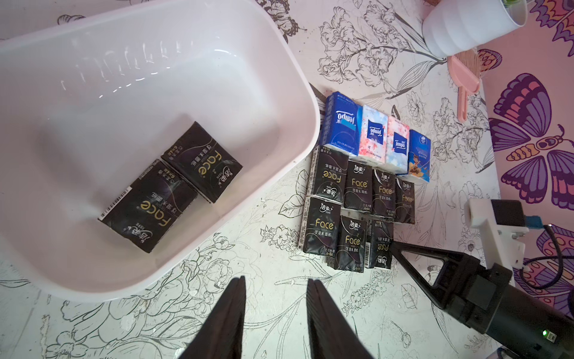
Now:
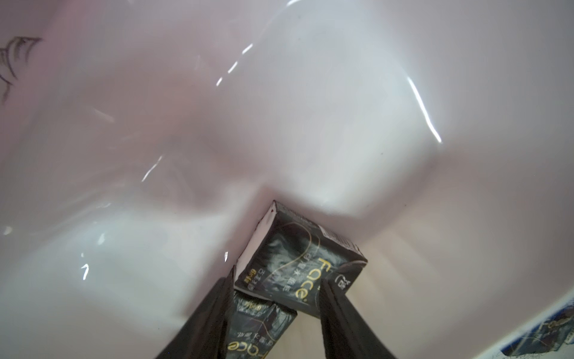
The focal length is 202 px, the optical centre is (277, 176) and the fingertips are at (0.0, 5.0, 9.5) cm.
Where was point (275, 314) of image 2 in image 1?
[183, 187]
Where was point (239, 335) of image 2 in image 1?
[153, 195]
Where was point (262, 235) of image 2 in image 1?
[184, 131]
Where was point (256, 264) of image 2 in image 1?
[178, 143]
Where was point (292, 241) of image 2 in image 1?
[201, 135]
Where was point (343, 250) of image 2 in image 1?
[229, 156]
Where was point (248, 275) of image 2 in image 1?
[171, 150]
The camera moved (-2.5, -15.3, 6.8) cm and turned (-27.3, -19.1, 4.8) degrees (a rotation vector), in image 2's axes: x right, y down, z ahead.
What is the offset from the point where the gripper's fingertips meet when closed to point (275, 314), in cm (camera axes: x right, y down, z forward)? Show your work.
Same point in image 1: (183, 187)
Lens distortion: small
Corrected for the turn = (183, 187) rotated by (27.3, 19.1, -4.8) degrees = (250, 94)
Parallax in y = 94 - 314 = -220 px
Pixels from centre = 94 - 176 = -82 px
Depth = (focal length * move down - pixels from centre * move ahead) / parallax = (202 * (-15.3) - (-82) * 6.8) / (-220) = (-3090.6 - (-557.6)) / (-220) = -2533 / (-220) = 11.5 cm
Right of the camera ~ -0.1 cm
Down from the camera ~ 7.4 cm
Offset = (right, down, depth) - fingertips = (-0.1, 7.4, 11.5) - (0.0, 5.0, 9.5) = (-0.1, 2.4, 2.0) cm
Between the fingers? no
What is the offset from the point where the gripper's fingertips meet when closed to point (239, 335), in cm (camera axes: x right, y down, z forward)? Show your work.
Same point in image 1: (153, 195)
Lens distortion: small
Corrected for the turn = (153, 195) rotated by (27.3, 19.1, -4.8) degrees = (227, 105)
Parallax in y = 105 - 335 = -230 px
Pixels from centre = 105 - 176 = -71 px
Depth = (focal length * move down - pixels from centre * move ahead) / parallax = (202 * (-15.3) - (-71) * 6.8) / (-230) = (-3090.6 - (-482.8)) / (-230) = -2607.8 / (-230) = 11.3 cm
Right of the camera ~ -2.1 cm
Down from the camera ~ 8.4 cm
Offset = (right, down, depth) - fingertips = (-2.1, 8.4, 11.3) - (0.0, 5.0, 9.5) = (-2.1, 3.4, 1.8) cm
Between the fingers? no
